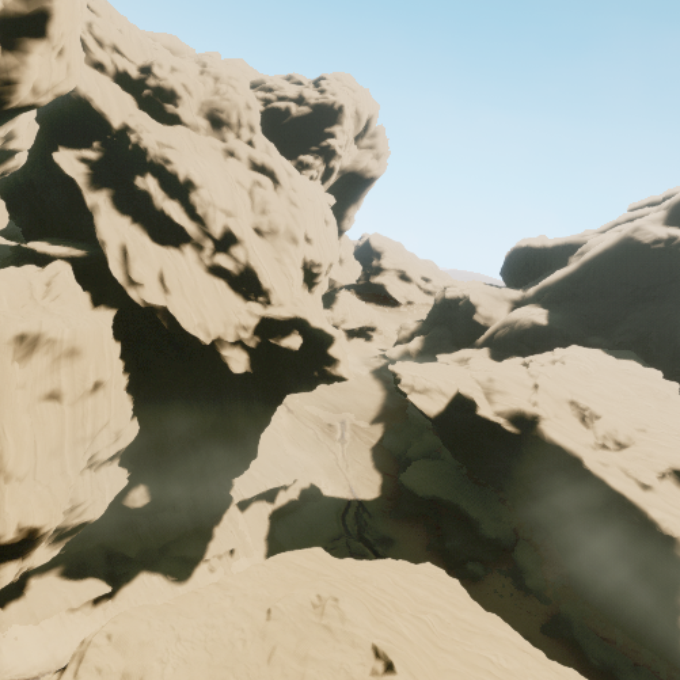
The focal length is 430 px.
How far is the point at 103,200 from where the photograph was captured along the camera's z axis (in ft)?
127

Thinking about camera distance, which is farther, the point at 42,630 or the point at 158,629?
the point at 42,630

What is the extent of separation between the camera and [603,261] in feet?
218

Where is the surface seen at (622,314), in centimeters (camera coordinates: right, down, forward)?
(4275, -393, 6198)

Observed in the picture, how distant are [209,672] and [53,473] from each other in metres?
16.5

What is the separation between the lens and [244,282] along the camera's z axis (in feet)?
132

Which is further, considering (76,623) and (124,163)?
(124,163)

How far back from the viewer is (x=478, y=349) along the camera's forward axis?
68660mm

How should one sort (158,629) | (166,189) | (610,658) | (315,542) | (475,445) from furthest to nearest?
(315,542) → (475,445) → (166,189) → (610,658) → (158,629)

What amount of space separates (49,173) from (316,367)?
29.1 meters

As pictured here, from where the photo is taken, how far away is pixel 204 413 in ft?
122

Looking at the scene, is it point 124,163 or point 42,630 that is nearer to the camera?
point 42,630

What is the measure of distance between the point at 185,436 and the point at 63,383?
10.9 meters

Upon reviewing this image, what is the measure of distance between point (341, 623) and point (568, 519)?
1003 inches

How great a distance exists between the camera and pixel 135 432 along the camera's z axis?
33.4 metres

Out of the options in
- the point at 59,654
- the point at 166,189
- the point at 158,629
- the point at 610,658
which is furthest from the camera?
the point at 166,189

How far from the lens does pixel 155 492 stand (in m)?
34.4

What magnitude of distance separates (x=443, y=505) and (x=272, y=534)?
18.9 meters

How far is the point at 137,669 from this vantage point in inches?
714

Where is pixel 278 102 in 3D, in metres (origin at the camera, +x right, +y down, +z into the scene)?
(-8.12, -32.63, 59.95)

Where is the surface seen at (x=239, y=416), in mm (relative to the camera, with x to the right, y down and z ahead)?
(-8739, 6718, 39728)

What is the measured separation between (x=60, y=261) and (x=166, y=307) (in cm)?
834

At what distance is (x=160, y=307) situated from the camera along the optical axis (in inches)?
1394
